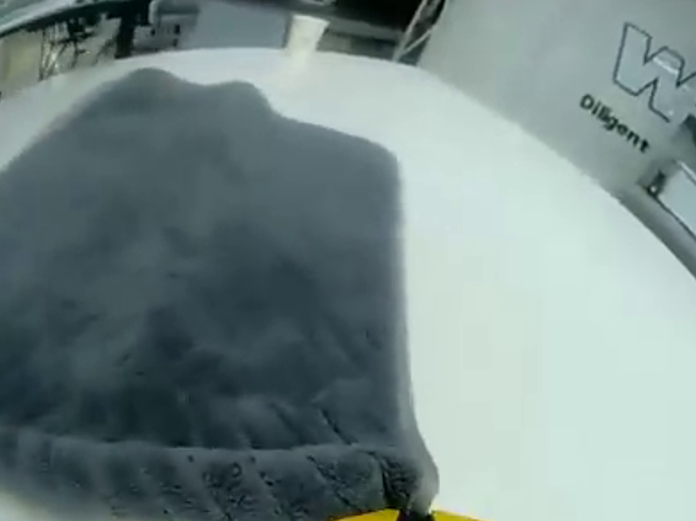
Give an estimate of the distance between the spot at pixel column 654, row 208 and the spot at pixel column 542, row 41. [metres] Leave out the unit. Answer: 1.32
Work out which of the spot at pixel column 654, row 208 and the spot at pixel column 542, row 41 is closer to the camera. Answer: spot at pixel column 654, row 208
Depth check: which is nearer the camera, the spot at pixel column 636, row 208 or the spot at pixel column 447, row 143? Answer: spot at pixel column 447, row 143
